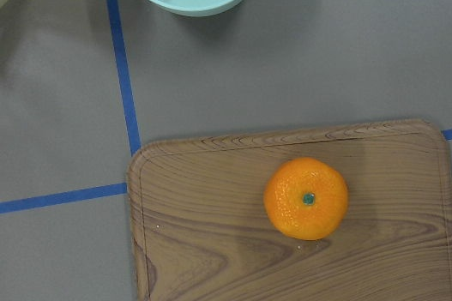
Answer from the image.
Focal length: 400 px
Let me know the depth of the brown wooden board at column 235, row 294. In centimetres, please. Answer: 36.2 centimetres
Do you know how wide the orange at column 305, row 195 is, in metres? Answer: 0.065 metres
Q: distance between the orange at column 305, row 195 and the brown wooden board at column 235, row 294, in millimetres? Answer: 120 millimetres
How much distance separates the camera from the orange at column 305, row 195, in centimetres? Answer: 31.6 centimetres
